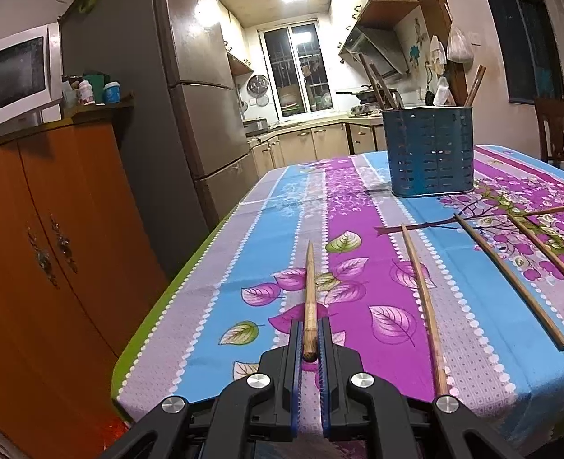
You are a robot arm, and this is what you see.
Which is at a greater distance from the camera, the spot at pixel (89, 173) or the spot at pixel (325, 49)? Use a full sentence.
As for the spot at pixel (89, 173) and the spot at pixel (325, 49), the farther away is the spot at pixel (325, 49).
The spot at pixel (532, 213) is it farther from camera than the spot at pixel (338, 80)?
no
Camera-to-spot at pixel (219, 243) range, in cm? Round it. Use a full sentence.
Along the camera's viewing axis, the spot at pixel (219, 243) is 42 centimeters out.
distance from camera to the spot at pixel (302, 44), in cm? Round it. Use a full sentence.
In camera coordinates, the spot at pixel (302, 44) has a depth of 316 centimeters.
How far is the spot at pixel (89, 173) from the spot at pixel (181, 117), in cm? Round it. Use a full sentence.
The estimated distance from the spot at pixel (181, 117) to the spot at pixel (89, 173) is 36 centimeters.
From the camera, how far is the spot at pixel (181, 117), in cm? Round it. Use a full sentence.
From the viewpoint of this photo, the spot at pixel (181, 117) is 86 centimeters away.
